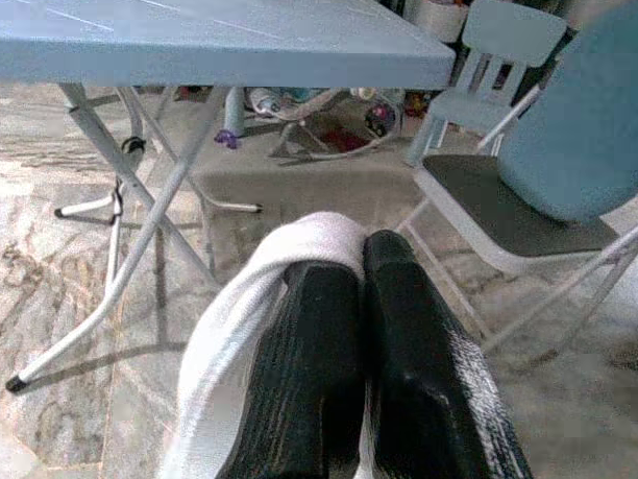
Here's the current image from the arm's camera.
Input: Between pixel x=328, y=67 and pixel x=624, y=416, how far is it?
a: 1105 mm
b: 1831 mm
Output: a
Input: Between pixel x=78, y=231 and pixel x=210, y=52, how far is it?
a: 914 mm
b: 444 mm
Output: a
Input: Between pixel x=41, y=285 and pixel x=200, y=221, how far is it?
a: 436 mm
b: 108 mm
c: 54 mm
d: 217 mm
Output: a
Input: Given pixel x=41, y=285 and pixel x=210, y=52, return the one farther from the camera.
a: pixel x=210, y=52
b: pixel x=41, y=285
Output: b
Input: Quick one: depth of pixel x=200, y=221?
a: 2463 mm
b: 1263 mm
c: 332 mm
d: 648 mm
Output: b
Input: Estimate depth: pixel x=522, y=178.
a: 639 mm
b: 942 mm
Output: b
